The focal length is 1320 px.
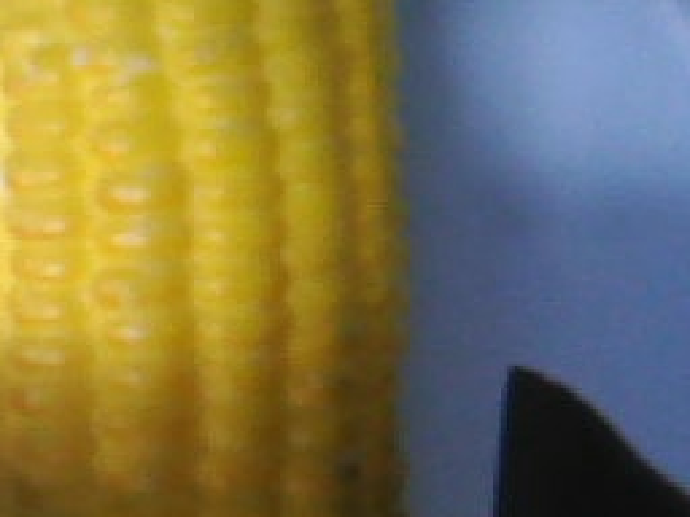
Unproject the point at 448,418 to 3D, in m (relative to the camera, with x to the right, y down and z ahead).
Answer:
(0.012, 0.018, 0.159)

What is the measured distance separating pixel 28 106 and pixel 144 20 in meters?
0.01

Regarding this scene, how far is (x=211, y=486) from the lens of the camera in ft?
0.36

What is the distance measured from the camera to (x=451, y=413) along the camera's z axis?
0.520 ft

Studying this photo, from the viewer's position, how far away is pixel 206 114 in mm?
107

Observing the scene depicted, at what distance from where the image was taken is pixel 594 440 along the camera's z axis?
11.2cm

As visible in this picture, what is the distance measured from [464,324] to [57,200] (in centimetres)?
6.4

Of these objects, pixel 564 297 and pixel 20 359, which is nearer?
pixel 20 359

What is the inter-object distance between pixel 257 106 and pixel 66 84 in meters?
0.02

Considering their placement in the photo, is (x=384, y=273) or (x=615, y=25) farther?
(x=615, y=25)

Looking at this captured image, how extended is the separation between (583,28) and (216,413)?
0.220ft

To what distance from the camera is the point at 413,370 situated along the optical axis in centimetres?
15.8

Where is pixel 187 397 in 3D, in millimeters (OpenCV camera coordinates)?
(-13, 11, 108)

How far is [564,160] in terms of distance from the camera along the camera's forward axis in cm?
15.5

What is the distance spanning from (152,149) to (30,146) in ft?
0.03

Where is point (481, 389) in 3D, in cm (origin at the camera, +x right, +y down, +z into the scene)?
(1.5, 1.5, 15.8)

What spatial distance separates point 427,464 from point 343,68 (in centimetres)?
6.2

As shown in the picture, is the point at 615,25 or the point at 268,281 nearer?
the point at 268,281

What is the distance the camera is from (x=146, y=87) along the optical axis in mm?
106

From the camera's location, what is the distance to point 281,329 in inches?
4.34

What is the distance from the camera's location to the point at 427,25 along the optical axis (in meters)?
0.15
